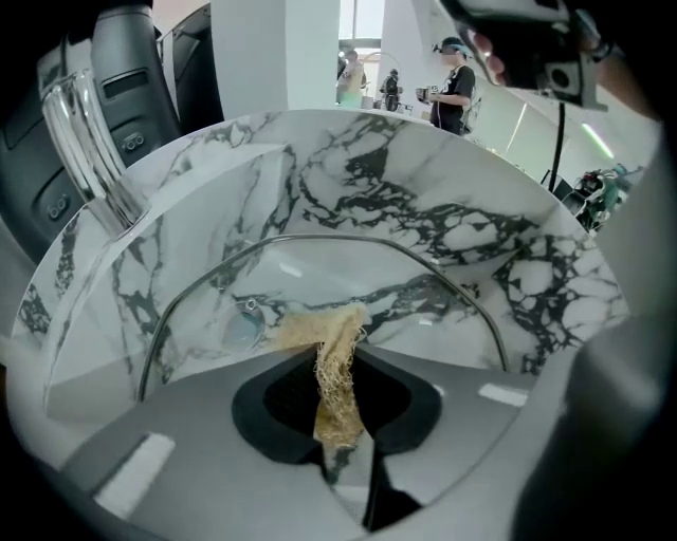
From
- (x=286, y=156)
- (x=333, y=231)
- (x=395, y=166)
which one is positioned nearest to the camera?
(x=395, y=166)

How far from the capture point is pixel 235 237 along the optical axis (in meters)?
0.16

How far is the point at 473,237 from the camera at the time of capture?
158 mm

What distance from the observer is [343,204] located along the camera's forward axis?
218 mm

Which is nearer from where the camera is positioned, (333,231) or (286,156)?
(286,156)

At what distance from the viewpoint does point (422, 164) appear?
0.13 metres

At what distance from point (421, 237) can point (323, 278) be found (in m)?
0.14

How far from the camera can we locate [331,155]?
0.17 metres

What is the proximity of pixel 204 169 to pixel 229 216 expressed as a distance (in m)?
0.07

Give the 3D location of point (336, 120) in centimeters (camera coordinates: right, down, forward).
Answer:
(0.3, -15.8, 13.7)

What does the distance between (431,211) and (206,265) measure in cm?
25.5

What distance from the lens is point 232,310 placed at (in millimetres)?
173

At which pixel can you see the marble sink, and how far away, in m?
[454,169], 0.122 m

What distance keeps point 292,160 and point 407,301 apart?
23.8cm

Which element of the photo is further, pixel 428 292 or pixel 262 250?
pixel 262 250

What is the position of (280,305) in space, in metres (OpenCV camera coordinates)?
(-0.063, 0.046, 0.180)

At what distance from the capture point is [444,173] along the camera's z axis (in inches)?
5.10

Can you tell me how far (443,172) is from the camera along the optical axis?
12.9cm
